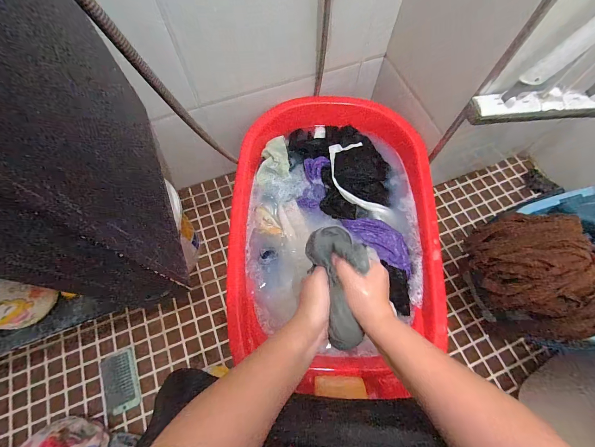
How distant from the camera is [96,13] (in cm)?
23.6

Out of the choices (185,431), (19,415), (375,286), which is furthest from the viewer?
(19,415)

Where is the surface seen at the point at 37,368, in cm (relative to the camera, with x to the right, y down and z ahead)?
(-69.5, 38.8, 73.2)

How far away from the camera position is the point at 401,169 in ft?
2.43

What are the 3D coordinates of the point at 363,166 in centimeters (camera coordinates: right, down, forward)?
(17.2, -14.9, 72.3)

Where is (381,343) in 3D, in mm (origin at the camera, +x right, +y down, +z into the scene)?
(107, 154, 353)

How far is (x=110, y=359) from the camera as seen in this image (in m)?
0.71

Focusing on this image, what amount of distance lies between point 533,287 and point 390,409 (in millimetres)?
360

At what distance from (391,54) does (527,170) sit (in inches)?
25.86

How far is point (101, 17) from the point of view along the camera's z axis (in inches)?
9.50

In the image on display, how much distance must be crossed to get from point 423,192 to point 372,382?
45.0cm

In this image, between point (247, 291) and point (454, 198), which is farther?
point (454, 198)

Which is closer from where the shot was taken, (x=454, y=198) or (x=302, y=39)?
(x=302, y=39)

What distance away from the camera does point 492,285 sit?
552 mm

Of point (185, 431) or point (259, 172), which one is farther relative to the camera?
point (259, 172)

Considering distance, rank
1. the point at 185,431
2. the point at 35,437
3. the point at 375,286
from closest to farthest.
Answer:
1. the point at 185,431
2. the point at 375,286
3. the point at 35,437

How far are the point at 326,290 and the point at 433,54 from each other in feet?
1.92

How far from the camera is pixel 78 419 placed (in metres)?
0.65

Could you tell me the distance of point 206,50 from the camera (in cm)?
73.6

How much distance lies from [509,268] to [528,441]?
1.158 ft

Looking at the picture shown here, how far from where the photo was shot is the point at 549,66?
458 mm

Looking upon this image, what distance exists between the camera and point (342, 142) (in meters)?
0.79

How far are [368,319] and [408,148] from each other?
51.4cm
